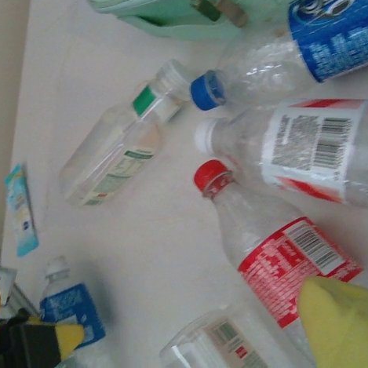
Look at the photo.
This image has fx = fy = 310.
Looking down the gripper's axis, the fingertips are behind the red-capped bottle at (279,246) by 8.5 cm.
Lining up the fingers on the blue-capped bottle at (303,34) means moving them 9.5 cm to the right and 6.7 cm up.
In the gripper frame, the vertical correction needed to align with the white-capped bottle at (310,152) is 0.7 cm up.
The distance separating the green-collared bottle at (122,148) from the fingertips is 23.5 cm.
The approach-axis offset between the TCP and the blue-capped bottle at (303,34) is 14.0 cm.
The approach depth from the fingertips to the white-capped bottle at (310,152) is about 9.7 cm.
